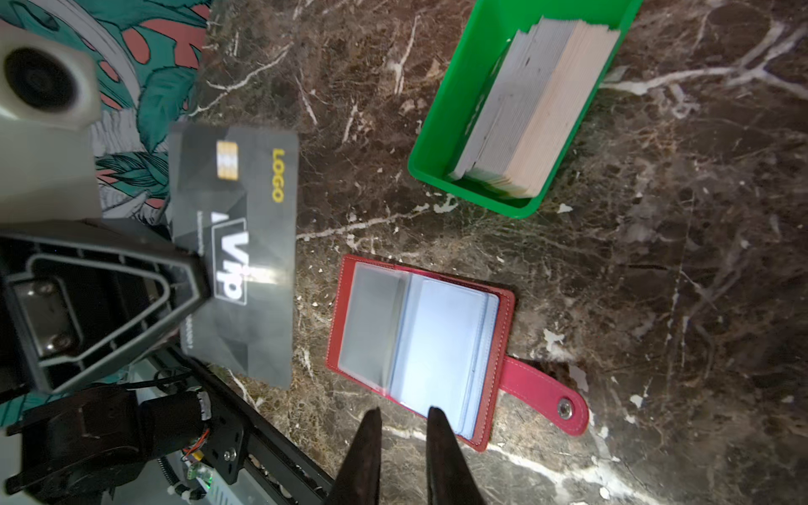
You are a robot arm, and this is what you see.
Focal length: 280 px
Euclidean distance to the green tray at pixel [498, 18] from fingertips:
10 inches
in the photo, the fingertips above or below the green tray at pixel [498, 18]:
below
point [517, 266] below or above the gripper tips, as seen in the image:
above
